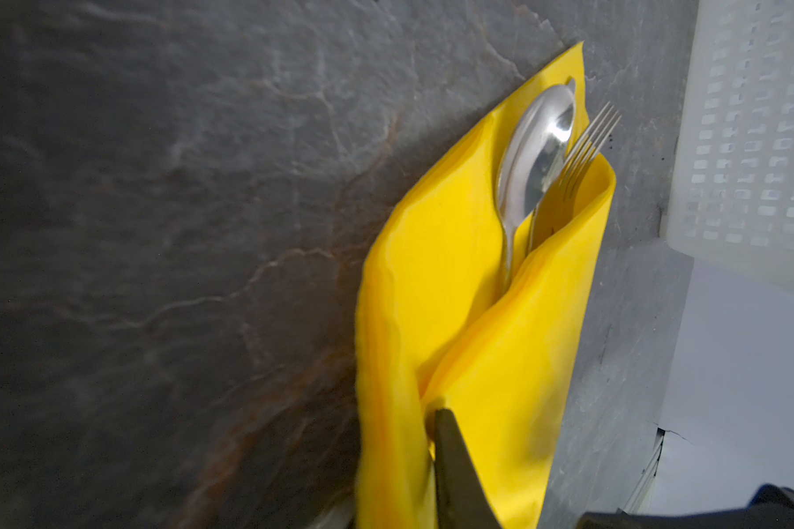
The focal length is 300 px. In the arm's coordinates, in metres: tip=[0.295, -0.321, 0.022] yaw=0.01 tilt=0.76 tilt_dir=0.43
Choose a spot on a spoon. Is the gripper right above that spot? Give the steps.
Spoon: pixel (531, 164)
Spot straight below the gripper: (401, 420)
Gap right in the picture ≈ 0.042 m
Gap up in the picture ≈ 0.079 m
Picture right, in the arm's axes = (cos(yaw), sin(yaw)) = (cos(0.01), sin(0.01)) = (1.000, 0.010)
Picture up, in the arm's axes = (-sin(yaw), cos(yaw)) = (-0.010, 1.000)
Move = gap right × picture right + gap up × picture up = 0.042 × (1.000, 0.010) + 0.079 × (-0.010, 1.000) = (0.041, 0.079) m
Target = tip + move = (0.295, -0.321) + (0.041, 0.079) = (0.336, -0.242) m
Distance to move = √(0.041² + 0.079²) = 0.089 m
Lined up (within 0.02 m)? 0.089 ≥ 0.02, so no
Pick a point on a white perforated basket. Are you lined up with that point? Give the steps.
White perforated basket: pixel (752, 208)
Spot straight below the gripper: (401, 420)
Gap right in the picture ≈ 0.276 m
Gap up in the picture ≈ 0.061 m
Picture right, in the arm's axes = (cos(yaw), sin(yaw)) = (cos(0.01), sin(0.01)) = (1.000, 0.010)
Picture up, in the arm's axes = (-sin(yaw), cos(yaw)) = (-0.010, 1.000)
Move = gap right × picture right + gap up × picture up = 0.276 × (1.000, 0.010) + 0.061 × (-0.010, 1.000) = (0.275, 0.064) m
Target = tip + move = (0.295, -0.321) + (0.275, 0.064) = (0.570, -0.257) m
Distance to move = √(0.275² + 0.064²) = 0.282 m
Lined up (within 0.02 m)? 0.282 ≥ 0.02, so no
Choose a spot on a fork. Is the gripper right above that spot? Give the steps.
Fork: pixel (569, 186)
Spot straight below the gripper: (401, 420)
Gap right in the picture ≈ 0.090 m
Gap up in the picture ≈ 0.073 m
Picture right, in the arm's axes = (cos(yaw), sin(yaw)) = (cos(0.01), sin(0.01)) = (1.000, 0.010)
Picture up, in the arm's axes = (-sin(yaw), cos(yaw)) = (-0.010, 1.000)
Move = gap right × picture right + gap up × picture up = 0.090 × (1.000, 0.010) + 0.073 × (-0.010, 1.000) = (0.089, 0.074) m
Target = tip + move = (0.295, -0.321) + (0.089, 0.074) = (0.384, -0.247) m
Distance to move = √(0.089² + 0.074²) = 0.116 m
Lined up (within 0.02 m)? 0.116 ≥ 0.02, so no
